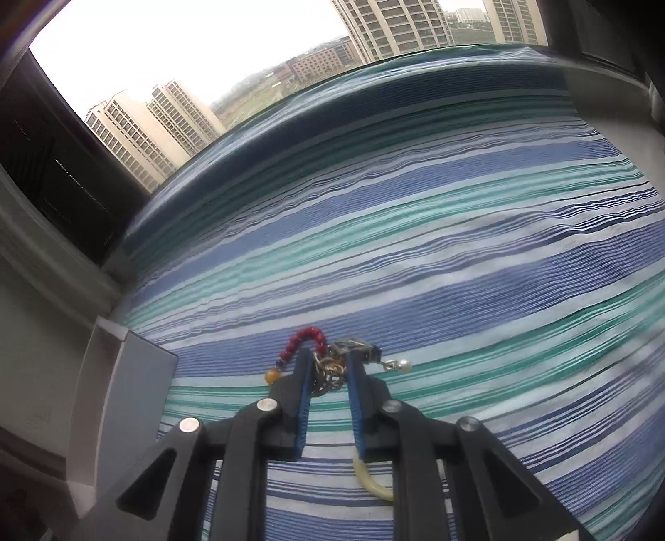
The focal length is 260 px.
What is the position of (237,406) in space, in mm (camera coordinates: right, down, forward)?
(-107, 141, 265)

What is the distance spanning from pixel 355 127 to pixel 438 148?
146 mm

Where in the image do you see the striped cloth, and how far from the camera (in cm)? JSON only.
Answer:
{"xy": [457, 250], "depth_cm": 24.7}

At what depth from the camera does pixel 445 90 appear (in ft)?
1.018

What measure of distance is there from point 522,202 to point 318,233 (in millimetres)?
284

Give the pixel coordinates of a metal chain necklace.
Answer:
(328,375)

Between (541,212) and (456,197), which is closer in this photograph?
(541,212)

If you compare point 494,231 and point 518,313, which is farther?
point 494,231

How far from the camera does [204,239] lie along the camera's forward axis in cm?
54.7

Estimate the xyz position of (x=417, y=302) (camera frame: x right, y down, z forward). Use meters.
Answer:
(0.086, 0.016, 0.240)

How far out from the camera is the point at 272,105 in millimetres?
487

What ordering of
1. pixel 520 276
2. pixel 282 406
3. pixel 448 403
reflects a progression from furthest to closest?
pixel 520 276, pixel 448 403, pixel 282 406

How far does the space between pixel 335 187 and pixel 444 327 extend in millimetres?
298

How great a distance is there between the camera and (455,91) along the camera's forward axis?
0.307 m

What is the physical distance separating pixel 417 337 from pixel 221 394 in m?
0.245

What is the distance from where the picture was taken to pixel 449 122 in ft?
1.142

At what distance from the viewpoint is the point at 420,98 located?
0.329 m

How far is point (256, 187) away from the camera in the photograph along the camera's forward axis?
0.470m

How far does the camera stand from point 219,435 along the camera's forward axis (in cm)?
7.0
